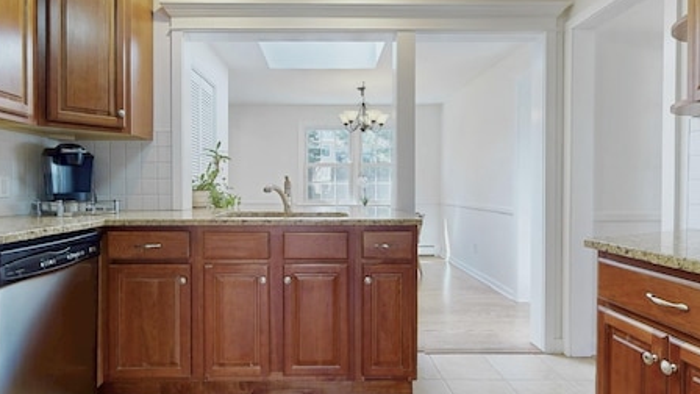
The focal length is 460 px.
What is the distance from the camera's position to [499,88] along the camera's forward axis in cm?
506

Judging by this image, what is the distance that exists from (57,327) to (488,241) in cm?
452

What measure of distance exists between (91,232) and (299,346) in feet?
3.67

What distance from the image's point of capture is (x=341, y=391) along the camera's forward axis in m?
2.30

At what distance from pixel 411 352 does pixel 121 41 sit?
85.5 inches

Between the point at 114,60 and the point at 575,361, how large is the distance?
10.3 ft

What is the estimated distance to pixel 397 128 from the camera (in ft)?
9.43

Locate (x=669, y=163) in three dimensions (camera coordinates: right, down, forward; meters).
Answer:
(1.37, -0.14, 2.11)

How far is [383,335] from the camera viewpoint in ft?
7.45

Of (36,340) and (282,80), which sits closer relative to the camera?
(36,340)

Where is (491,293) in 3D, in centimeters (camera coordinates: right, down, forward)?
(142, 97, 480)

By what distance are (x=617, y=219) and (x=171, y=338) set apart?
276 centimetres

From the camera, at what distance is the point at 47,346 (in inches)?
67.2

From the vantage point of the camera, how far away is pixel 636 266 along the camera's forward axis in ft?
4.59

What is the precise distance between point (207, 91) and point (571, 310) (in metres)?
3.38

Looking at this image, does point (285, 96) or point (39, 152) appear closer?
point (39, 152)

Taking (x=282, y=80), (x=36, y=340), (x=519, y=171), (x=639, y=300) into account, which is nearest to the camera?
(x=639, y=300)

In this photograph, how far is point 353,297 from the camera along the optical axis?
7.41 ft

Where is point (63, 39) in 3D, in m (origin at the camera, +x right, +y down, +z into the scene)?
(-1.37, -0.75, 2.12)

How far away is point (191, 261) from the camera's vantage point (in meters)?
2.20

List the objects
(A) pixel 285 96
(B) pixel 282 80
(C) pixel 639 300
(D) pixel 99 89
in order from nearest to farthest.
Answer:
(C) pixel 639 300 → (D) pixel 99 89 → (B) pixel 282 80 → (A) pixel 285 96

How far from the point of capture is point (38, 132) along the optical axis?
95.1 inches

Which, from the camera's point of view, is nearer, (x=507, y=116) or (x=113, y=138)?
(x=113, y=138)
